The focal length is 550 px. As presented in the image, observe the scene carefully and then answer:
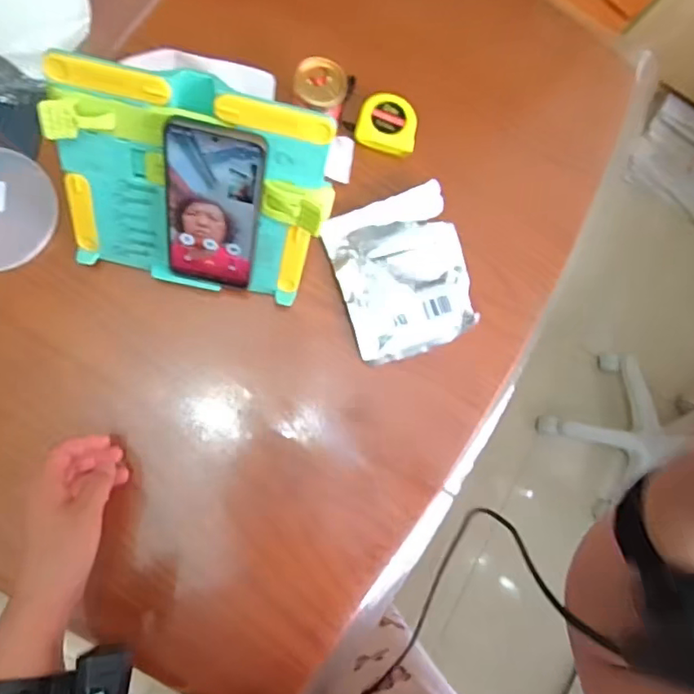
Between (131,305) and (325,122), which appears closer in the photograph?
(325,122)

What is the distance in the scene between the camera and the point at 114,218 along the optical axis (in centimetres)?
46.9

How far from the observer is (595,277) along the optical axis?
1479 mm

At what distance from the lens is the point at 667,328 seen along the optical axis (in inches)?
56.19

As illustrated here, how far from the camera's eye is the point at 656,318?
1443mm

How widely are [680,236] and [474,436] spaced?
1.093 meters

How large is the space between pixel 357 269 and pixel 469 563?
0.828 meters

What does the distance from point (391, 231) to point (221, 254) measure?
17.1 centimetres

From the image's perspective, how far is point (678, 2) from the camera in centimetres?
105.4

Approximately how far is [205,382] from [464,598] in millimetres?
858

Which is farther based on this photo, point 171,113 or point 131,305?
point 131,305

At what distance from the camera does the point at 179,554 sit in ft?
1.664

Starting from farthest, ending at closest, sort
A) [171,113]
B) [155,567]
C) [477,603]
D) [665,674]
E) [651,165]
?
[651,165]
[477,603]
[155,567]
[171,113]
[665,674]

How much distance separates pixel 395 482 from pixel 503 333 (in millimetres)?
187

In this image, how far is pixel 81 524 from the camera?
15.41 inches

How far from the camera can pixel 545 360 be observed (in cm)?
148.8

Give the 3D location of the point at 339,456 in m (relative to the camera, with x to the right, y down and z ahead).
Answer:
(-0.008, 0.106, 0.542)

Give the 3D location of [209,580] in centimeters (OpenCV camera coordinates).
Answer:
(-12.6, 21.2, 50.7)

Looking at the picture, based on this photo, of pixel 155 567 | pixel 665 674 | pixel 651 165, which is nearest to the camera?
pixel 665 674

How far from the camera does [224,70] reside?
1.655 ft

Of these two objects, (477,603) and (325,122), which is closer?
(325,122)

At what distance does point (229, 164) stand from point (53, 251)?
219mm

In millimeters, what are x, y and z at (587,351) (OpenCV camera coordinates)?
(635, 9, 1504)
